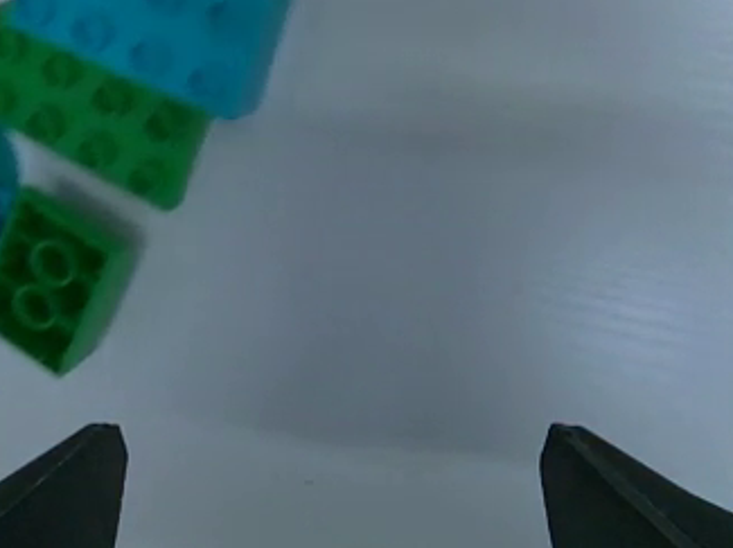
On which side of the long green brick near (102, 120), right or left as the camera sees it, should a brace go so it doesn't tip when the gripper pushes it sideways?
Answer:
Left.
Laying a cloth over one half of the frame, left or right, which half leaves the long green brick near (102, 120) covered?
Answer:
Left.
